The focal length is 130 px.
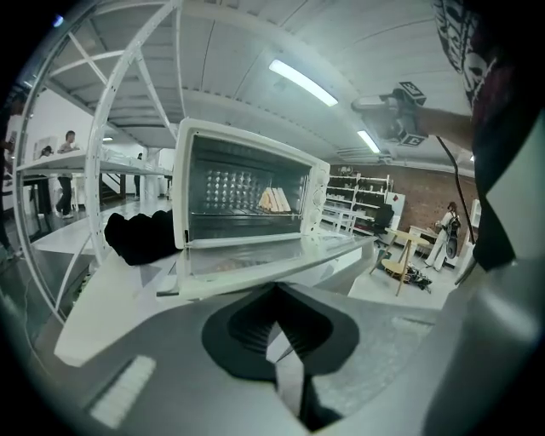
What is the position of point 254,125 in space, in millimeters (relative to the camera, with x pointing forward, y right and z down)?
(3483, -624, -2963)

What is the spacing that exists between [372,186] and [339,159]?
1800 mm

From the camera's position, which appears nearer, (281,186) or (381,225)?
(281,186)

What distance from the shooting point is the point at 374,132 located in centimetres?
235.5

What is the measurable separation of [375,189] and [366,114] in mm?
2347

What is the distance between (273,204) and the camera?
1.264 feet

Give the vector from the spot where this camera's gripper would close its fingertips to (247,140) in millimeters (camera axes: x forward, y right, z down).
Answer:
(132, -64, -219)

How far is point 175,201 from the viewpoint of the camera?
20.1cm

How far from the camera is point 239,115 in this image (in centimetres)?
290.1

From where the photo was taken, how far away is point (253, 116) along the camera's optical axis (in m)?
2.73

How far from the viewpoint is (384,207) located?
115.79 inches

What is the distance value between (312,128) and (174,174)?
4.14m

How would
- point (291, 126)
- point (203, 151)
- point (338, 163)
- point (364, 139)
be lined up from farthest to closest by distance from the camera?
point (338, 163), point (291, 126), point (364, 139), point (203, 151)

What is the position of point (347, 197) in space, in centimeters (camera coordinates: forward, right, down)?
(416.9, 263.2, -79.9)

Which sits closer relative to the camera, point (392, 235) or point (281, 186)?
point (281, 186)

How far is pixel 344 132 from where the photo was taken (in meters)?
2.92

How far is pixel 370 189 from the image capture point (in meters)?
3.44

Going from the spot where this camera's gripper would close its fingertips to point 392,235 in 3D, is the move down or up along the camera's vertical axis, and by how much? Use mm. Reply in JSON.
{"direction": "down", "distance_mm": 383}

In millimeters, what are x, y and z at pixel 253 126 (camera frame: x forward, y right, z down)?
(3537, -659, -2975)

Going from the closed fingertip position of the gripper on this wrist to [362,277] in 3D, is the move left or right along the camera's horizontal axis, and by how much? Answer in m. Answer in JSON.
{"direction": "right", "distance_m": 1.261}

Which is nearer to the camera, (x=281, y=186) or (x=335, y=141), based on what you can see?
(x=281, y=186)

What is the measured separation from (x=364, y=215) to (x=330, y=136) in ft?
9.08

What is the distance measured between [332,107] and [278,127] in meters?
1.79

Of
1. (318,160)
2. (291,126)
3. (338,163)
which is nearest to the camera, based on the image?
(318,160)

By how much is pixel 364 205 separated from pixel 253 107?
168.39 inches

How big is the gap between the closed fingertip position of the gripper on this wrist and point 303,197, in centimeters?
32.6

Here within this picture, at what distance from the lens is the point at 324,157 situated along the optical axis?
4.76 meters
